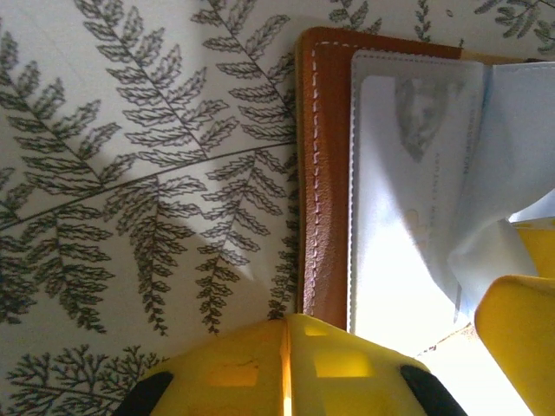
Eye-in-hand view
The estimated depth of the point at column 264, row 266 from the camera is 8.7 cm.
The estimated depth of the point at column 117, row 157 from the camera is 6.6 cm.
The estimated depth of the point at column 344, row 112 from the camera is 8.8 cm.
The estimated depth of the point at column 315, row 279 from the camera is 9.2 cm.
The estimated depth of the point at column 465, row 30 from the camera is 11.0 cm.
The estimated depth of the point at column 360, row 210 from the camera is 9.6 cm.
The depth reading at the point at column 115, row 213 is 6.7 cm.
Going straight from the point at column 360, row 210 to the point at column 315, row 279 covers 2.3 cm.
